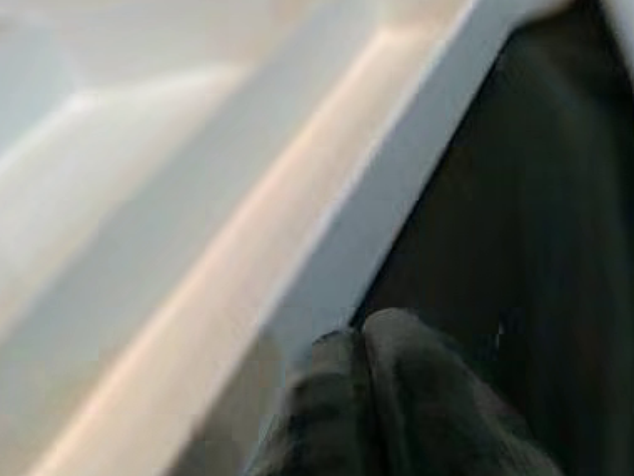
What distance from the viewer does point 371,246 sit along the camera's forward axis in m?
0.160

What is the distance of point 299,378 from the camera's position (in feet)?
0.260

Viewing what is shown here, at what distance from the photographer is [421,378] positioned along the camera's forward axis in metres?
0.071

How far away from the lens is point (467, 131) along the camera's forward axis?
197 millimetres

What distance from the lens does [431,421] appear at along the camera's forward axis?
2.58 inches

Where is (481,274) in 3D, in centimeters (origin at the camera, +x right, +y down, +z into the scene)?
(3.7, 0.8, 15.4)

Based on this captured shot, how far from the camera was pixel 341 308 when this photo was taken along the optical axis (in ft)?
0.477

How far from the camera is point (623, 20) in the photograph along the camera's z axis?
202 mm

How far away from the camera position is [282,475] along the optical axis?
64 millimetres

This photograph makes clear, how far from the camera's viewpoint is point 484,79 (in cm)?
21.1

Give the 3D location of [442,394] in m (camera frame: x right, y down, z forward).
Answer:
(0.013, 0.016, 0.069)

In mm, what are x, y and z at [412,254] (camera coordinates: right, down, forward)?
(23, 4, 165)
